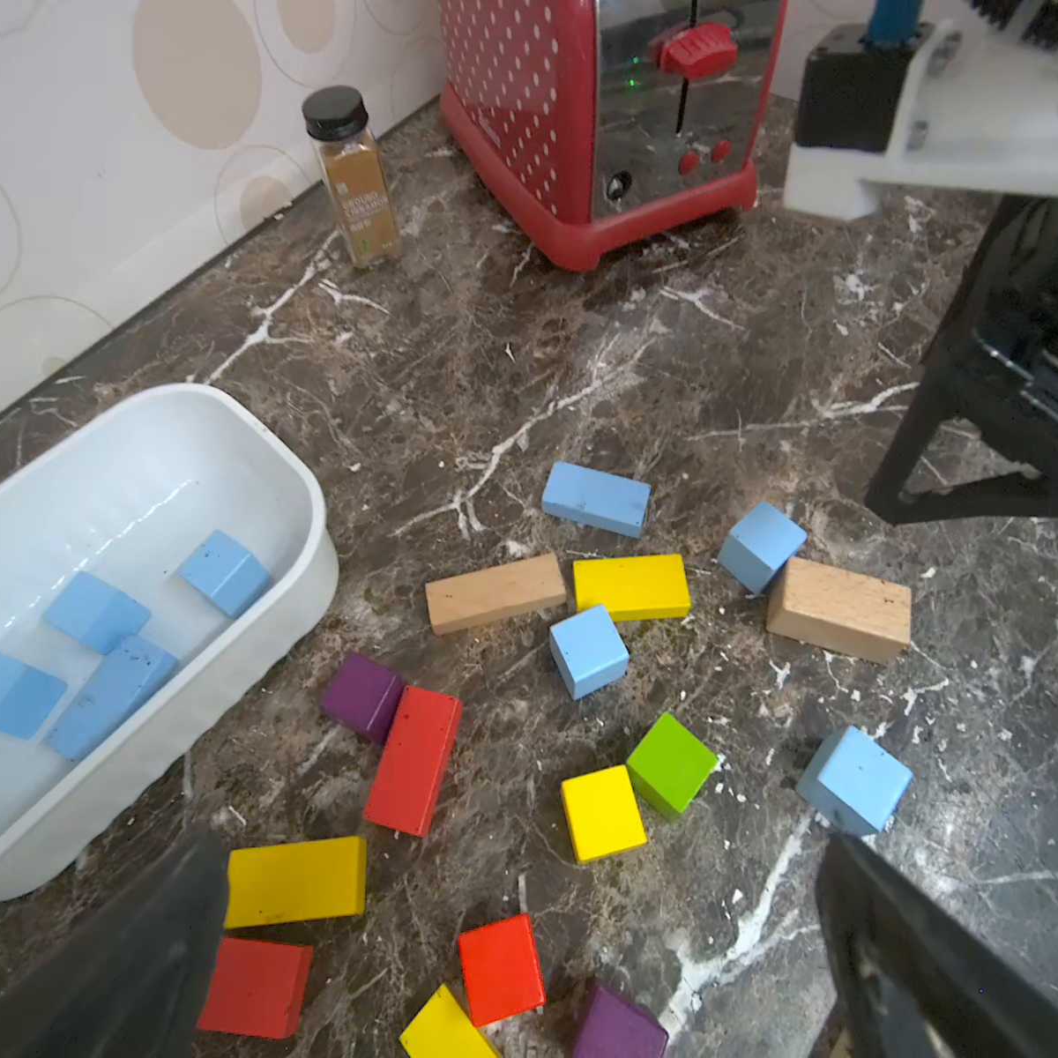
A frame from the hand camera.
Question: To grasp the tan block at (844, 611), what opening width is needed?
A) 1.5 in
B) 2.2 in
C) 3.1 in
D) 1.1 in
Answer: A) 1.5 in

Question: Guess how far the small matte sky-blue cube at (856, 780) is from the lens.
A) 1.0 in
B) 10.1 in
C) 2.1 in
D) 4.6 in
Answer: B) 10.1 in

Question: The yellow block at (292, 883) — depth?
A) 10.3 in
B) 16.8 in
C) 6.3 in
D) 3.9 in
Answer: A) 10.3 in

Question: For the log: distance between the yellow block at (292, 883) and the tan block at (844, 611)?
A) 17.1 in
B) 26.1 in
C) 11.2 in
Answer: C) 11.2 in

